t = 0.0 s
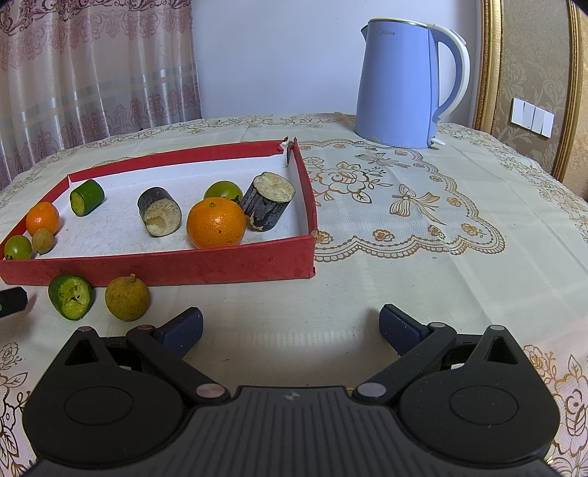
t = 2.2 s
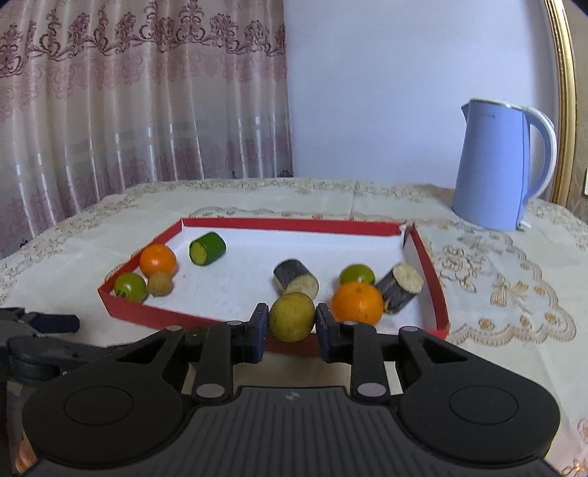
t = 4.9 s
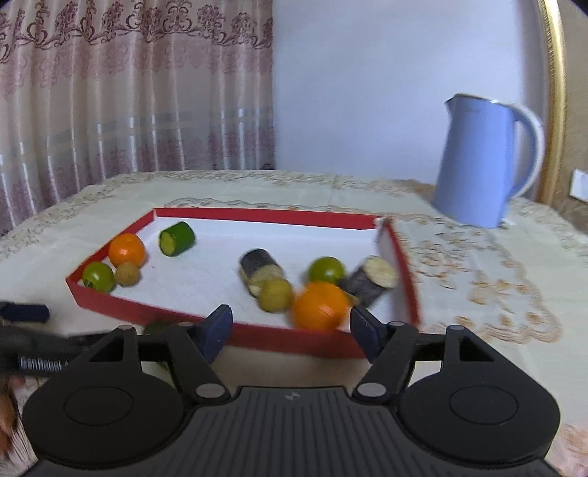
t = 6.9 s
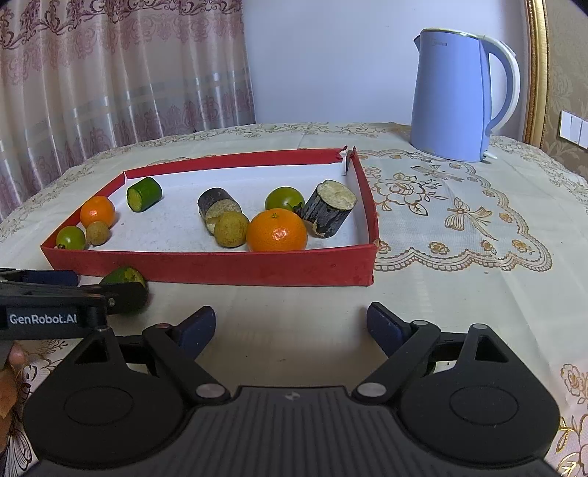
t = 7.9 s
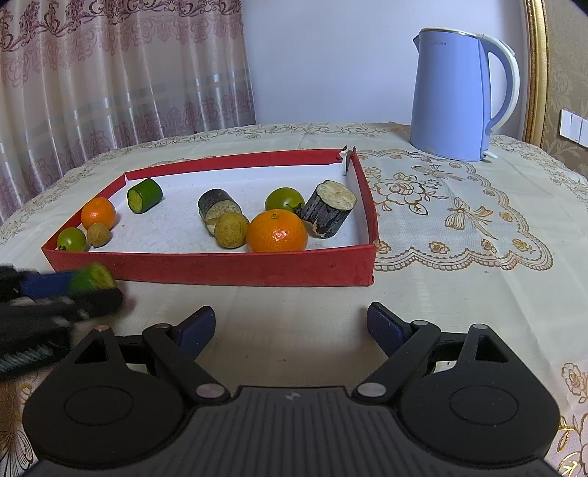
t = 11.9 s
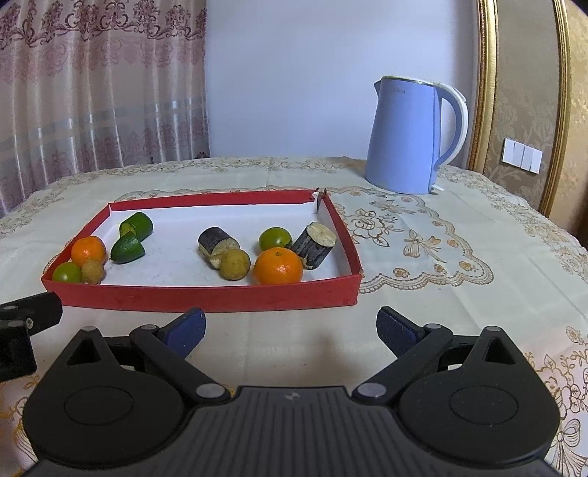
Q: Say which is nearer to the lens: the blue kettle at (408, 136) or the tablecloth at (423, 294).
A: Looks like the tablecloth.
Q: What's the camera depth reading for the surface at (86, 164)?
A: 0.79 metres.
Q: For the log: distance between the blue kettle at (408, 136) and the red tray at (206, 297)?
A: Just about 0.45 metres.
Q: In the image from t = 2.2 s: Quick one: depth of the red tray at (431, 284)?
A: I'd estimate 0.23 metres.
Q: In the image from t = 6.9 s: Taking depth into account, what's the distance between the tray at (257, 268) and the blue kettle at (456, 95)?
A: Straight line: 0.41 metres.
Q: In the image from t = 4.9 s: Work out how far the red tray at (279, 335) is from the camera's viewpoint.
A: About 0.17 metres.
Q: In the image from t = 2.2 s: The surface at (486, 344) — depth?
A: The surface at (486, 344) sits about 0.18 metres away.
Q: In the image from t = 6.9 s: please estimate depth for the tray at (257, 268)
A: About 0.17 metres from the camera.
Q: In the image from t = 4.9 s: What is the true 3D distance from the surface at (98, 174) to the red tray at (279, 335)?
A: Close to 0.98 metres.
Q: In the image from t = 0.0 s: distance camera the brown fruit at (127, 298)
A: I'd estimate 0.14 metres.
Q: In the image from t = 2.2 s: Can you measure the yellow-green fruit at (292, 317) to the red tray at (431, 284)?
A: 0.17 metres
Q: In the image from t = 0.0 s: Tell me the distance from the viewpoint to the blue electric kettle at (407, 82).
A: Depth: 0.36 metres.
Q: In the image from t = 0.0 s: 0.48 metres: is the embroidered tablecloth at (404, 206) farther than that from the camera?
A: No
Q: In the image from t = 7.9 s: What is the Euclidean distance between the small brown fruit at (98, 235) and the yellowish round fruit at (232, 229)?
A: 0.15 metres or so.
